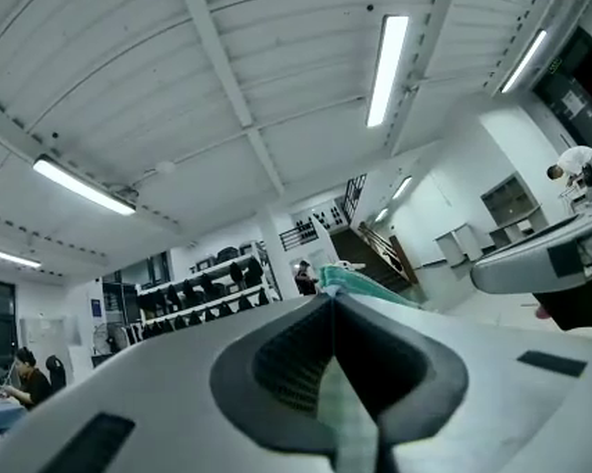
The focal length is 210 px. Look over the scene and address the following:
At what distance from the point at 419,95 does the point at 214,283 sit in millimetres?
3666

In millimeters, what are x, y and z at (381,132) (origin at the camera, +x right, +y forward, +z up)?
(1344, 2858, 1630)

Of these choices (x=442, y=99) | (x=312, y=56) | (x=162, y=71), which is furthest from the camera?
(x=442, y=99)

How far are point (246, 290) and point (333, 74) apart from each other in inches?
104.27

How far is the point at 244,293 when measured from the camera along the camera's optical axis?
2.644 metres

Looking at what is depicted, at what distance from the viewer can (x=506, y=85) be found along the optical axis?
1.780 m

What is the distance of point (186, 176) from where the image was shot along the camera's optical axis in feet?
8.207

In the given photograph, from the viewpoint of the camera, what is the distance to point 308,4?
3.183 ft

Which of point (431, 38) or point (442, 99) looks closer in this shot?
point (431, 38)

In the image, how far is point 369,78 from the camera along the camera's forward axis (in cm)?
179.3

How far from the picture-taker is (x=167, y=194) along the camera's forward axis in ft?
8.876

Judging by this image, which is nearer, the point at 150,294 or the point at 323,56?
the point at 323,56

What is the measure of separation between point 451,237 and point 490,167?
1.754 m

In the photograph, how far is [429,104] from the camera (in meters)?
2.400

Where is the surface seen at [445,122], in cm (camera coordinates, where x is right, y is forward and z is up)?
(275.3, 289.0, 203.5)

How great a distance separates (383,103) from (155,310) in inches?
153.91

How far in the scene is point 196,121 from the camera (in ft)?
5.863

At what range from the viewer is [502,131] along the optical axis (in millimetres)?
2089

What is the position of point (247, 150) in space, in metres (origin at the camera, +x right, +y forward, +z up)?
(-0.614, 2.410, 1.021)

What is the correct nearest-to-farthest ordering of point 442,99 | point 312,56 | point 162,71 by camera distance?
1. point 162,71
2. point 312,56
3. point 442,99

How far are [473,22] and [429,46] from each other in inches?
31.27

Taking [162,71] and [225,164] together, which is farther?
[225,164]

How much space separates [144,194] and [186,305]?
1563mm
